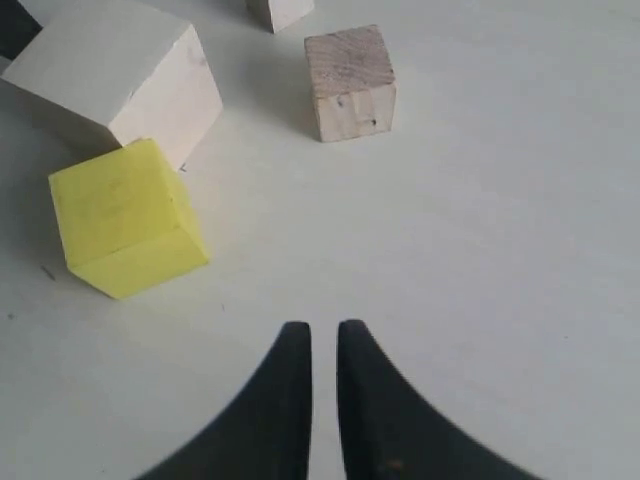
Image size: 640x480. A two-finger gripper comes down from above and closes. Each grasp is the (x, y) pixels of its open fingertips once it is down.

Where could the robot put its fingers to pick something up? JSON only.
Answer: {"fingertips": [[295, 101], [400, 82]]}

